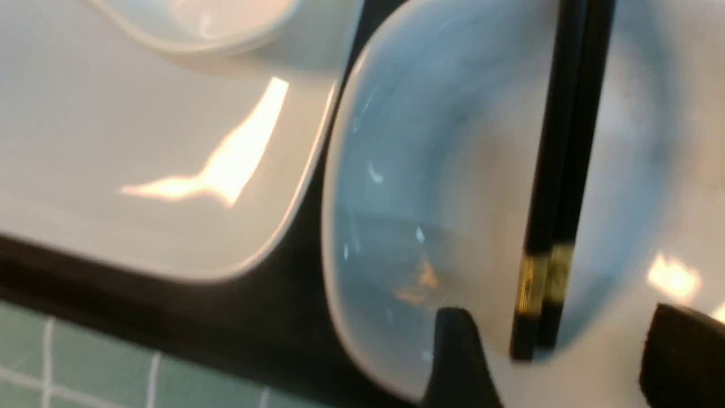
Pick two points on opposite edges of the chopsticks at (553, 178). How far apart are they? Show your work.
True span ~ 1.4 cm
Endpoints: (534, 176), (585, 183)
Apparent span = sqrt((585 - 534)**2 + (183 - 176)**2) = 51 px
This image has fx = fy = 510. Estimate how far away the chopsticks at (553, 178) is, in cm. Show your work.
Depth = focal length * true span / apparent span = 510 * 1.4 / 51 = 14.0 cm
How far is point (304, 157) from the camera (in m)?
0.165
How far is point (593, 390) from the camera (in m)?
0.169
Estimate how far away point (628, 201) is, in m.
0.160
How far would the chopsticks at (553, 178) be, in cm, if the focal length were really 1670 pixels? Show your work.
Depth = focal length * true span / apparent span = 1670 * 1.4 / 51 = 45.8 cm
